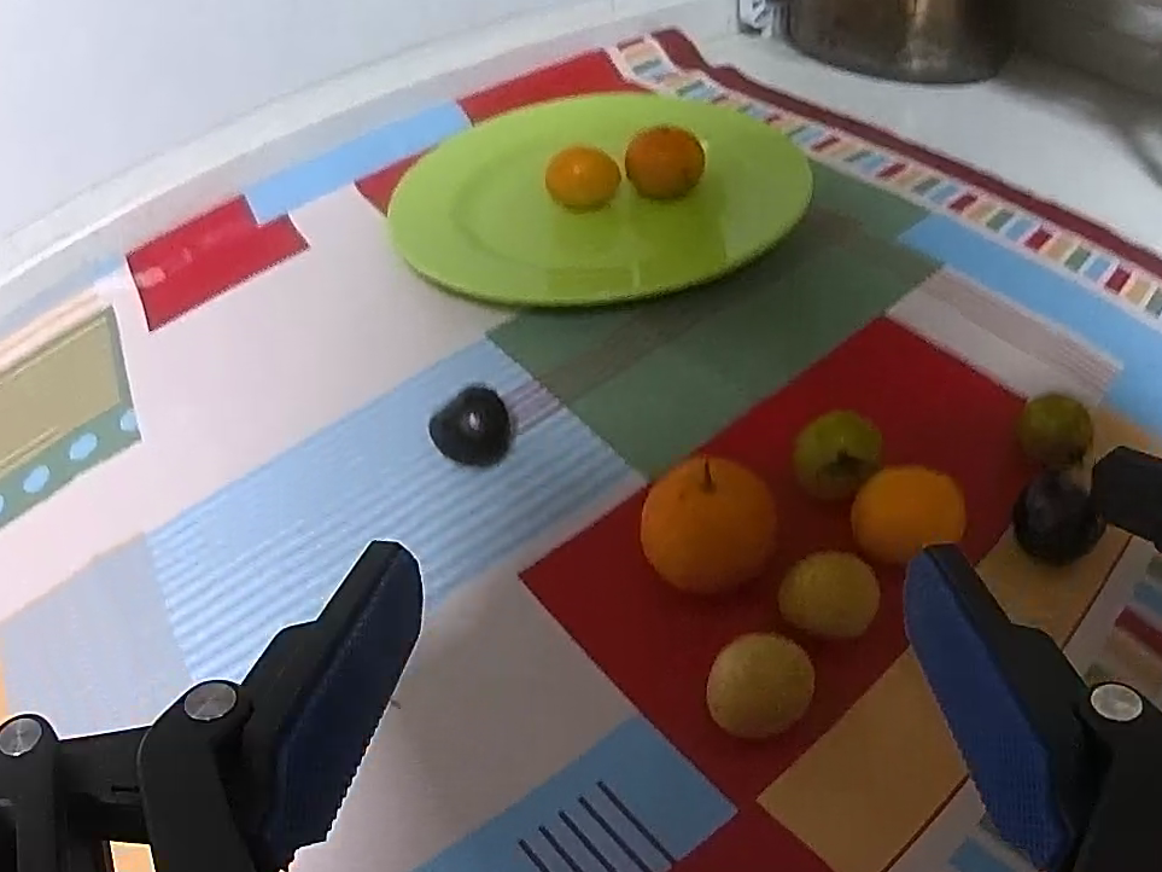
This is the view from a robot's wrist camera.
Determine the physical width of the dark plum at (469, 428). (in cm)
2.9cm

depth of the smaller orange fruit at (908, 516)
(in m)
0.202m

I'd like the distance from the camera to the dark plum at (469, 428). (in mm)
245mm

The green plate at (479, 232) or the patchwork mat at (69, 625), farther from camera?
The green plate

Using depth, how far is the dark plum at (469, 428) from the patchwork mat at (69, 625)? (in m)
0.181m

